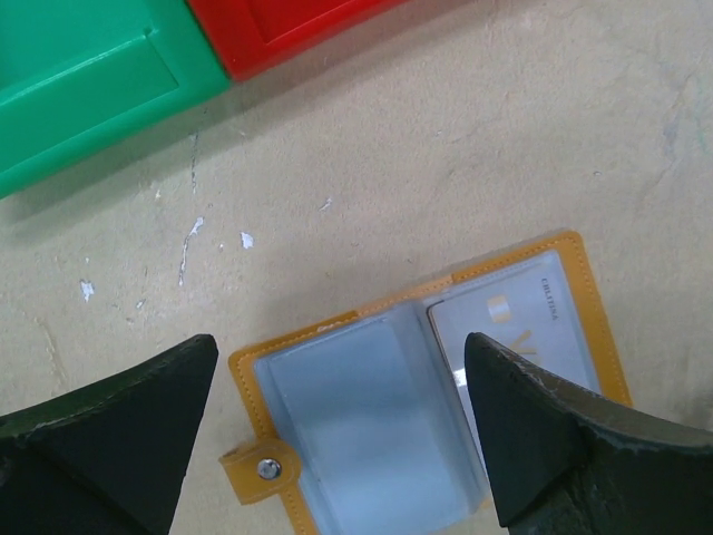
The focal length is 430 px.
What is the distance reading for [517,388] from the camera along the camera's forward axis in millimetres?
99

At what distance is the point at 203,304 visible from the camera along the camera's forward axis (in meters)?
0.184

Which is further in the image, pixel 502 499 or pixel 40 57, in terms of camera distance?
pixel 40 57

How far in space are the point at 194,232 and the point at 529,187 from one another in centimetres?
14.4

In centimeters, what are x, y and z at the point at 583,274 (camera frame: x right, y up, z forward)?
(9.6, -0.1, 18.7)

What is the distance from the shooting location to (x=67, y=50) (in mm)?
173

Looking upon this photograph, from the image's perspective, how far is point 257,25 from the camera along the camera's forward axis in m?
0.141

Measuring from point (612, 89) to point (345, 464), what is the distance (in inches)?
7.64

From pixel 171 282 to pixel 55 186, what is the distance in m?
0.062

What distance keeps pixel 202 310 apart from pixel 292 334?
4.0 centimetres

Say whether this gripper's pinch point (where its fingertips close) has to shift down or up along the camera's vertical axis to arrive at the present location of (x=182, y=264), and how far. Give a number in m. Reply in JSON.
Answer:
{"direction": "up", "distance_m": 0.028}

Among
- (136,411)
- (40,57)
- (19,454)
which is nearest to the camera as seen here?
(19,454)

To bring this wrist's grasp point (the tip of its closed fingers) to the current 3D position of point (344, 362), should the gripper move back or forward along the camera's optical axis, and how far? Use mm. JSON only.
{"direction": "forward", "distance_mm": 28}

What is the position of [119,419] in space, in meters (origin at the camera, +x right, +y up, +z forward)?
(-0.049, -0.030, 0.087)

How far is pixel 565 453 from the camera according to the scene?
3.05 inches

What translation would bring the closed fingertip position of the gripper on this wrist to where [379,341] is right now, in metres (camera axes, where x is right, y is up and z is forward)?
(0.015, -0.004, 0.028)

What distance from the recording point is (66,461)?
0.071 metres

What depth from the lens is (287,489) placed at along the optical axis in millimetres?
190

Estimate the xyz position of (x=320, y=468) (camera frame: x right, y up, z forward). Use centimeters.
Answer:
(-1.7, -8.1, 17.8)

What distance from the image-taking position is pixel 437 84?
0.181m

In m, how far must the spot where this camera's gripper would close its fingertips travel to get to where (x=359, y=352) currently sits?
0.030

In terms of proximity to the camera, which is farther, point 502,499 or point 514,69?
point 514,69

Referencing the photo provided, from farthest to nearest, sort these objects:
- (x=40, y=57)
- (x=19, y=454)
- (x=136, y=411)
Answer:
(x=40, y=57)
(x=136, y=411)
(x=19, y=454)

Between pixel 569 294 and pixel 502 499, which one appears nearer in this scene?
pixel 502 499

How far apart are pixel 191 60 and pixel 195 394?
10.6 centimetres

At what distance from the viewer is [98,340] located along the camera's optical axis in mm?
184

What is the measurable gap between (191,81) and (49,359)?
0.133m
